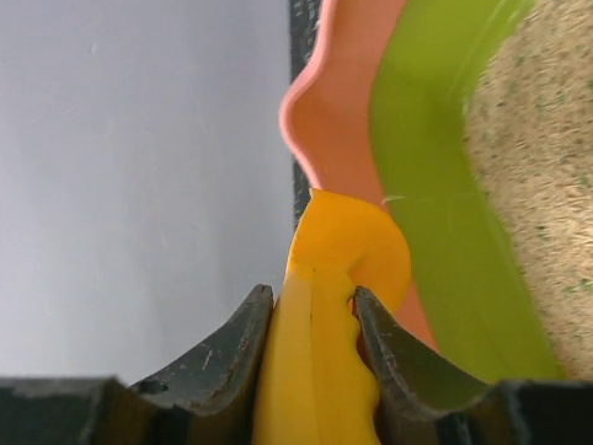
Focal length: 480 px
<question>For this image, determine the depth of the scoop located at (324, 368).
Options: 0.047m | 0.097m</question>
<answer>0.097m</answer>
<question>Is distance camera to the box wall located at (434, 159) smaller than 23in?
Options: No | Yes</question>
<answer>Yes</answer>
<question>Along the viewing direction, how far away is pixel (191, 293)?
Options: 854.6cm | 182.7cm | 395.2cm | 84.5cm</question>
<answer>84.5cm</answer>
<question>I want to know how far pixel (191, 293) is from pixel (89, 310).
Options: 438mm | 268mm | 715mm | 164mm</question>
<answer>164mm</answer>
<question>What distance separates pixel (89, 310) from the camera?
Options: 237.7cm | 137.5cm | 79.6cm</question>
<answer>79.6cm</answer>
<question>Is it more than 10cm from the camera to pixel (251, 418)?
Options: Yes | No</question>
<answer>No</answer>
